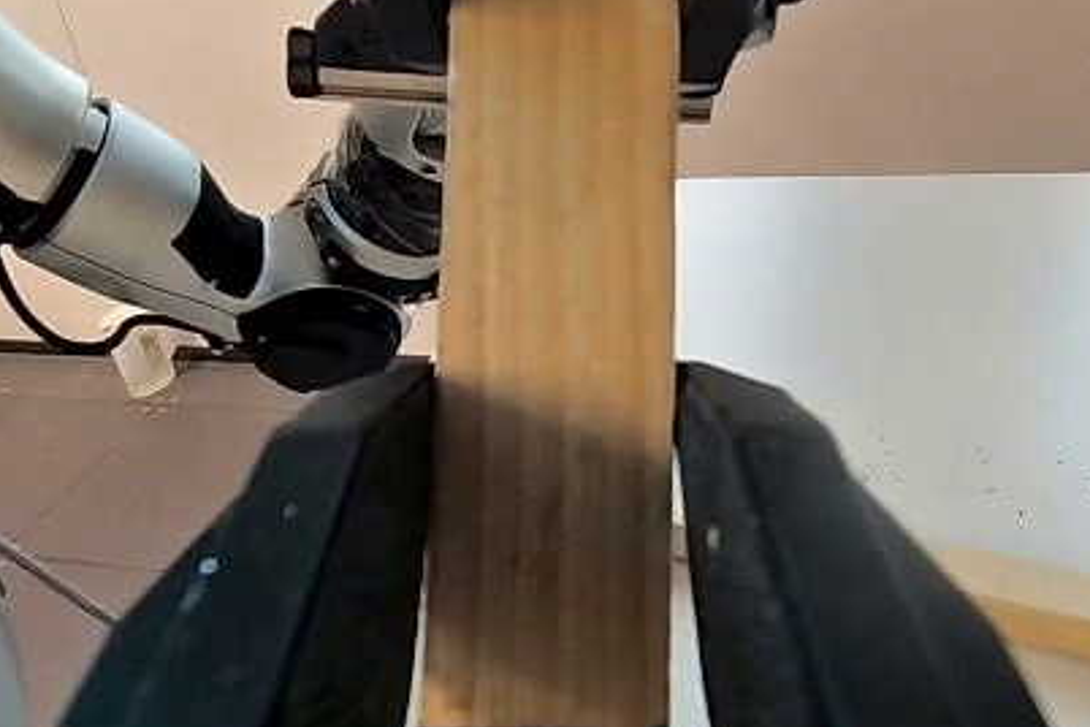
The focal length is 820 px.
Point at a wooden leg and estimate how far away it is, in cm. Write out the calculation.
Location: (543, 709)
Edge pixels: (444, 297), (675, 303)
Apparent size = √((675 − 444)² + (303 − 297)²) = 231 px
Physical size ≈ 2.8 cm
Depth = focal length × physical size / apparent size = 820 × 2.8 / 231 = 9.9 cm
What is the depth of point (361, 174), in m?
0.338
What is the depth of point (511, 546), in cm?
9.4
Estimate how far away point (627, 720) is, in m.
0.091
